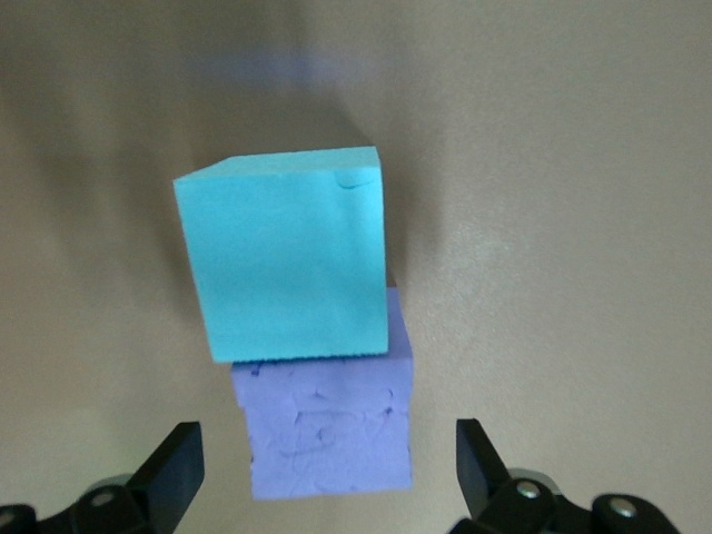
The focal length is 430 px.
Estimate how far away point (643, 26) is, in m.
0.16
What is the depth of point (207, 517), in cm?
24.9
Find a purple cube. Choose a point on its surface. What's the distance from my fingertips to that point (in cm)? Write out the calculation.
Where the fingertips would meet: pixel (330, 425), depth ≈ 16.4 cm
Purple cube: pixel (326, 422), depth ≈ 15.1 cm
Ahead = object depth - fingertip depth = 15.1 - 16.4 = -1.3 cm
Right of the fingertips ≈ -0.1 cm
Down from the fingertips ≈ -0.6 cm
Total distance = √(ahead² + right² + down²) = √((-1.3)² + (-0.1)² + (-0.6)²) = 1.4 cm
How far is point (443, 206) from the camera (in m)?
0.18
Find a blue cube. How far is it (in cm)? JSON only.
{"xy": [284, 256], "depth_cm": 13.0}
